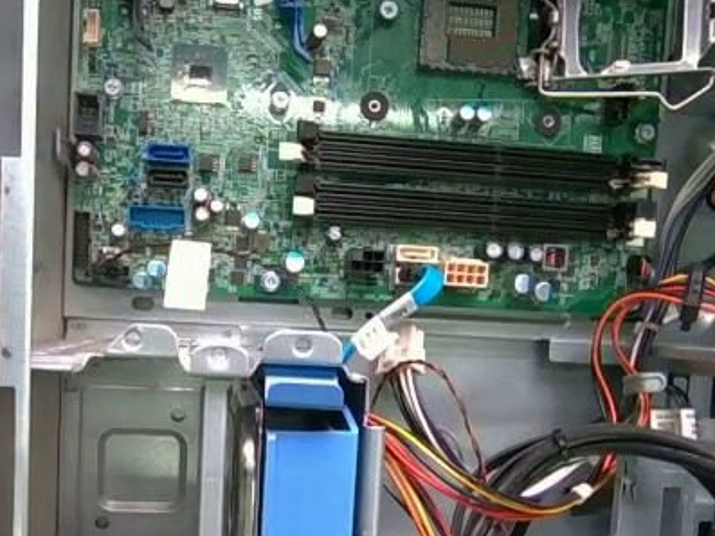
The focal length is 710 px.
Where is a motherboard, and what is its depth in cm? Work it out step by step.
Position in the image: (307, 101)
Edge pixels: (75, 105), (656, 123)
Size in the image = √((656 − 75)² + (123 − 105)²) = 581 px
True size ≈ 24.4 cm
Distance from the camera = focal length × true size / size in the image = 710 × 24.4 / 581 = 29.8 cm
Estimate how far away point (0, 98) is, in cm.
13.5
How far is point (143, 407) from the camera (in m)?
0.308
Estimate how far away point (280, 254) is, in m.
0.294
